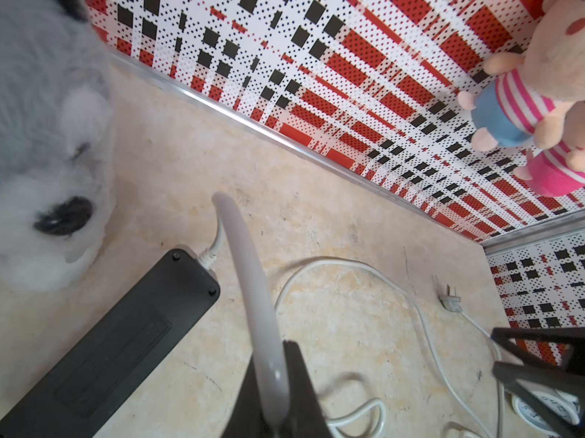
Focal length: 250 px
> Which is the more faraway one, the surface at <66, 67> or the surface at <456, 58>?
Options: the surface at <66, 67> | the surface at <456, 58>
the surface at <456, 58>
> Nearer to camera: the surface at <326, 77>, or the surface at <309, 369>?
Options: the surface at <309, 369> | the surface at <326, 77>
the surface at <309, 369>
> How much farther into the scene does the surface at <395, 181> lie than the surface at <337, 254>?
Options: 196 mm | 305 mm
196 mm
> Estimate the camera's range to the surface at <452, 387>.
Options: 297 mm | 441 mm
441 mm
